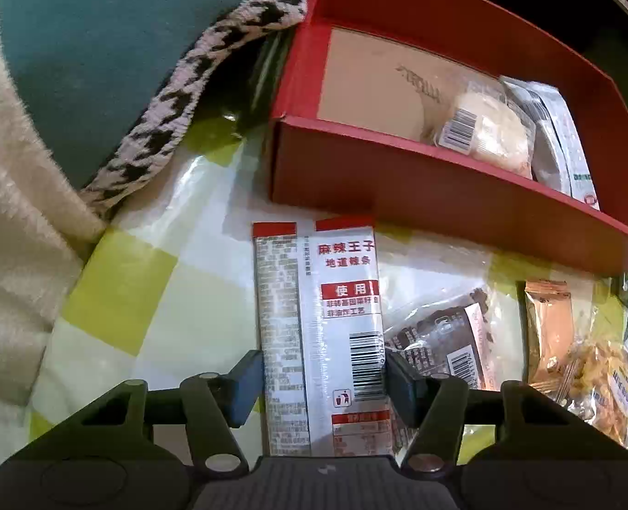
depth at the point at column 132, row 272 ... 6.3 in.
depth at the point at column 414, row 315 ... 6.9 in.
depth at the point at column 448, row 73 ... 9.5 in.
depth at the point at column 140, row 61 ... 3.9 in.
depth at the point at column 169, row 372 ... 6.0 in.
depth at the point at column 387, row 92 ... 8.7 in.
